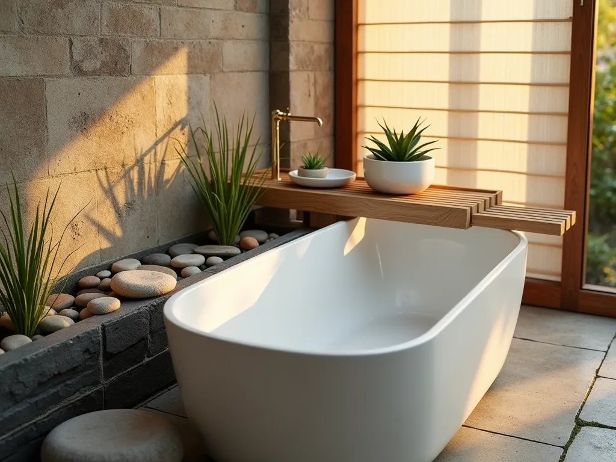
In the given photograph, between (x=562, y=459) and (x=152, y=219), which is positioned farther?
(x=152, y=219)

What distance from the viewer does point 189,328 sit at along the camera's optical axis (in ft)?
7.56

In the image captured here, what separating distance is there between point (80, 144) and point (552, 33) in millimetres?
2365

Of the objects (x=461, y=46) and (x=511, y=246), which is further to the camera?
(x=461, y=46)

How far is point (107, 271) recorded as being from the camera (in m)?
3.28

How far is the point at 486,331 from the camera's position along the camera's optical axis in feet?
9.16

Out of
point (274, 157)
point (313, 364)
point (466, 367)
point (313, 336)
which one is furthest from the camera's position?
point (274, 157)

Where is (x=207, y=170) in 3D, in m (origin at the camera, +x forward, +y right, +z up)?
(3.94, -0.50, 0.30)

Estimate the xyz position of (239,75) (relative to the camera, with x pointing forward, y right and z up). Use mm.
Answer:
(4027, -348, 792)

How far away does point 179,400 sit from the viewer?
3.05 m

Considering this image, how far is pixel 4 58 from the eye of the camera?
2812 millimetres

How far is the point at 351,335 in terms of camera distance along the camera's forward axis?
3568 mm

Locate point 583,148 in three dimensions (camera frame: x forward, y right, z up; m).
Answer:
(3.95, 1.37, 0.41)

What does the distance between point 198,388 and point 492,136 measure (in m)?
2.48

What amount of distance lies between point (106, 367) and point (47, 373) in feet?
0.97

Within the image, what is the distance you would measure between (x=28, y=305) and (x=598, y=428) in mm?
2064

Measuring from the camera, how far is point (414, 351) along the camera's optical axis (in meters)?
2.19

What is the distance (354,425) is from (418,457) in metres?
0.31

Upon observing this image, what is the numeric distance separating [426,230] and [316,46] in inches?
50.8

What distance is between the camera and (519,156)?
13.7 feet

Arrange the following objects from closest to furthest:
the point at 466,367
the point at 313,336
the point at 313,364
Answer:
1. the point at 313,364
2. the point at 466,367
3. the point at 313,336

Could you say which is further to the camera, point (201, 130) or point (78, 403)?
point (201, 130)

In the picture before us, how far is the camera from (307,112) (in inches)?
172
